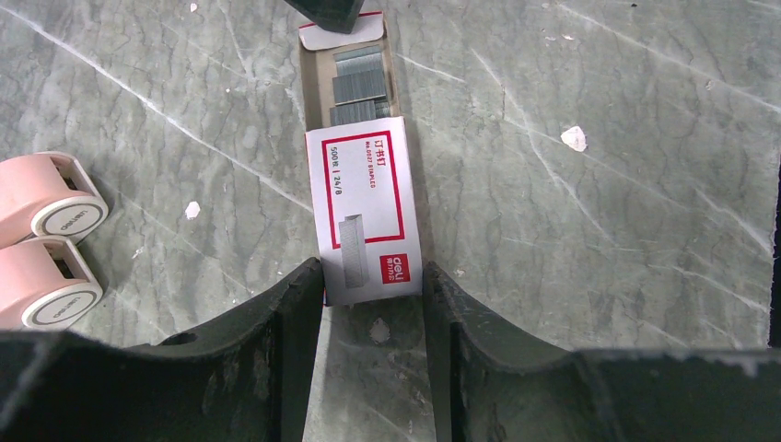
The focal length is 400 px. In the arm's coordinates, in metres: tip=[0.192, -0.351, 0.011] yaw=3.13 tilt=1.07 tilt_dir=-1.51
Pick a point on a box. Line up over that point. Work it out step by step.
Box: at (356, 151)
Spot straight below the gripper: (373, 270)
Offset right in the picture ≈ -0.007 m
Offset up in the picture ≈ 0.044 m
Picture right, in the arm's axes = (cos(yaw), sin(yaw)) = (cos(3.13), sin(3.13)) = (-1.000, 0.012)
Picture up, in the arm's axes = (-sin(yaw), cos(yaw)) = (-0.012, -1.000)
Move = offset right · picture right + offset up · picture up = -0.007 · (-1.000, 0.012) + 0.044 · (-0.012, -1.000) = (0.006, -0.044) m
Target = tip + move = (0.192, -0.351) + (0.006, -0.044) = (0.198, -0.395) m
Length of the move = √(0.006² + (-0.044)²) = 0.044 m
Lined up already (within 0.02 m)? 0.044 ≥ 0.02, so no
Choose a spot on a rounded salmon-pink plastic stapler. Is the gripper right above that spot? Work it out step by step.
Rounded salmon-pink plastic stapler: at (52, 204)
Spot straight below the gripper: (373, 270)
Offset right in the picture ≈ -0.121 m
Offset up in the picture ≈ 0.024 m
Picture right, in the arm's axes = (cos(yaw), sin(yaw)) = (cos(3.13), sin(3.13)) = (-1.000, 0.012)
Picture up, in the arm's axes = (-sin(yaw), cos(yaw)) = (-0.012, -1.000)
Move = offset right · picture right + offset up · picture up = -0.121 · (-1.000, 0.012) + 0.024 · (-0.012, -1.000) = (0.121, -0.025) m
Target = tip + move = (0.192, -0.351) + (0.121, -0.025) = (0.313, -0.376) m
Length of the move = √(0.121² + (-0.025)²) = 0.124 m
Lined up (within 0.02 m)? 0.124 ≥ 0.02, so no
